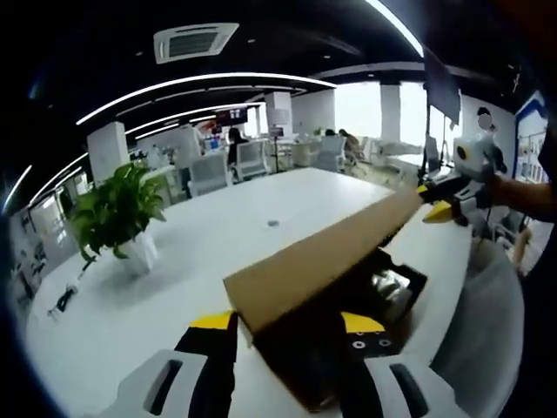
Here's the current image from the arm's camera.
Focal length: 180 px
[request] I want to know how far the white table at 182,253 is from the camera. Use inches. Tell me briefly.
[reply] From the viewpoint of this photo, the white table at 182,253 is 20.5 inches away.
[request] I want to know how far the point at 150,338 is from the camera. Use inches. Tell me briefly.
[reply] From the viewpoint of this photo, the point at 150,338 is 10.3 inches away.
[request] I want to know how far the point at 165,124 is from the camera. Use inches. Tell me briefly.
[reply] From the viewpoint of this photo, the point at 165,124 is 182.7 inches away.
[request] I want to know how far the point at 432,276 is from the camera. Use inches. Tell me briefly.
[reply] From the viewpoint of this photo, the point at 432,276 is 14.2 inches away.
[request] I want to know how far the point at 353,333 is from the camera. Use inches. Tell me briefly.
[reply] From the viewpoint of this photo, the point at 353,333 is 2.9 inches away.
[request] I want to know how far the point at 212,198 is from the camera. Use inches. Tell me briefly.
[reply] From the viewpoint of this photo, the point at 212,198 is 36.2 inches away.
